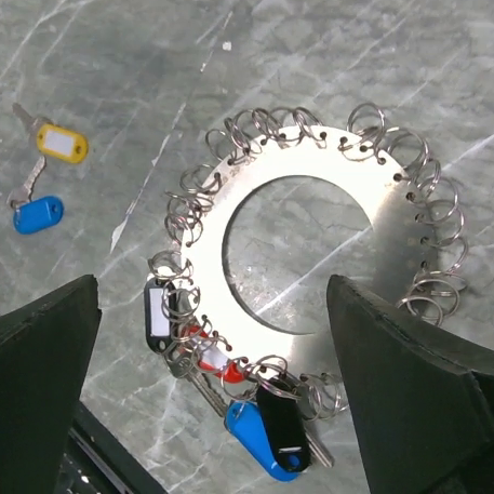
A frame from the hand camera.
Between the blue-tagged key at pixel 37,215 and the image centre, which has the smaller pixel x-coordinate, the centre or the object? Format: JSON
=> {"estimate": "the object"}
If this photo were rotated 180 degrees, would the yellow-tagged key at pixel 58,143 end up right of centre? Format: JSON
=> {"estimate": "yes"}
